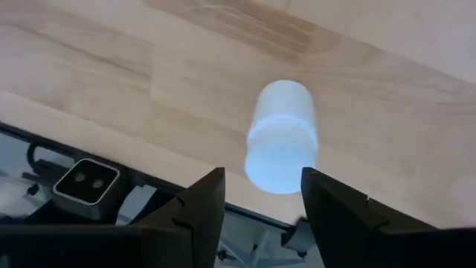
the standing pill bottle at <282, 135> breadth	3.6 cm
the standing pill bottle at <282, 135> camera depth	11.8 cm
